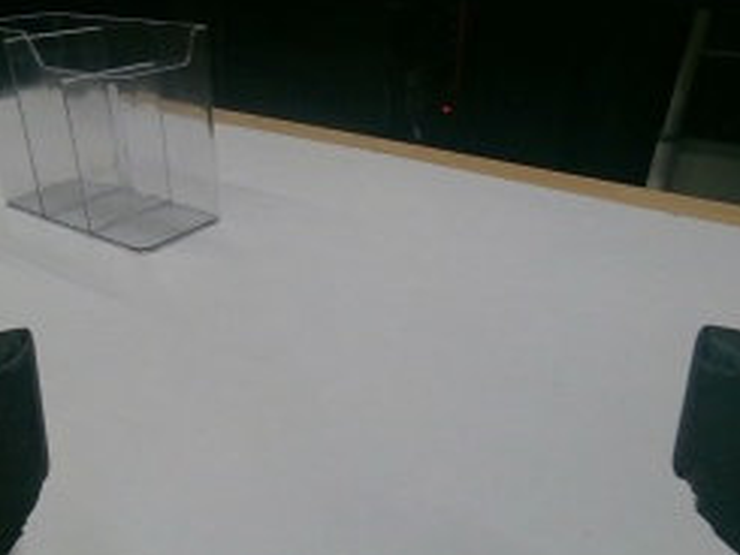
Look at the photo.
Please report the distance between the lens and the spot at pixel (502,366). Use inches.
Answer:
9.9
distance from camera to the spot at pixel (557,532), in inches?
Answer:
7.1
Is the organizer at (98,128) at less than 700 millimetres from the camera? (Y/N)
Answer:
Y
